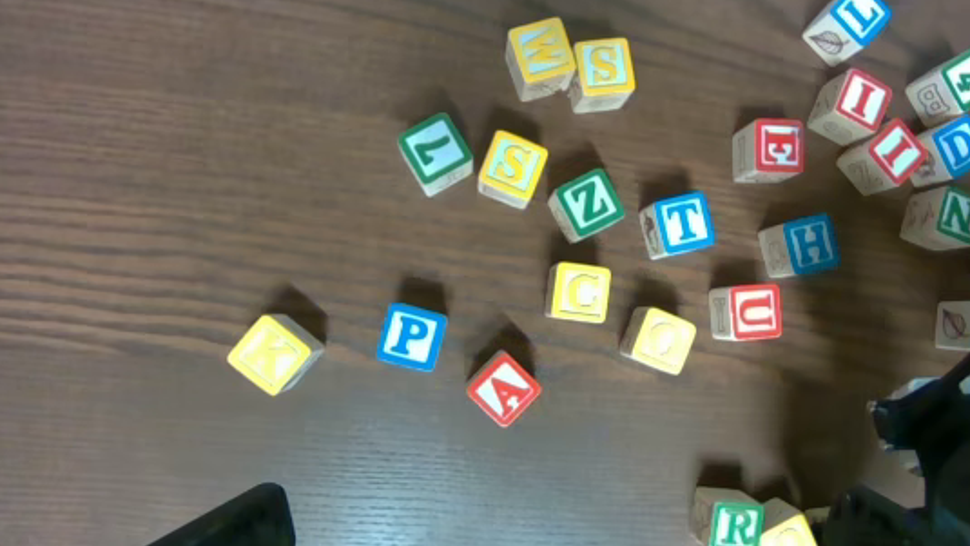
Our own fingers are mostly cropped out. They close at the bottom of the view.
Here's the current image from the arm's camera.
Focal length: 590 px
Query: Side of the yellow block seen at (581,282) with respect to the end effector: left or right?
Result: right
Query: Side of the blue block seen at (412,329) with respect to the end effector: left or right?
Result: left
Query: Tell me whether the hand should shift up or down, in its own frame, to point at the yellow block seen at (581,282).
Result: down
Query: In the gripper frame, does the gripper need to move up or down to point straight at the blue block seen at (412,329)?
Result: down
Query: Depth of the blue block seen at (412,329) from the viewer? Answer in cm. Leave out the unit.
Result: 31
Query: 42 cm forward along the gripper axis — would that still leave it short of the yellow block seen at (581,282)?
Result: no
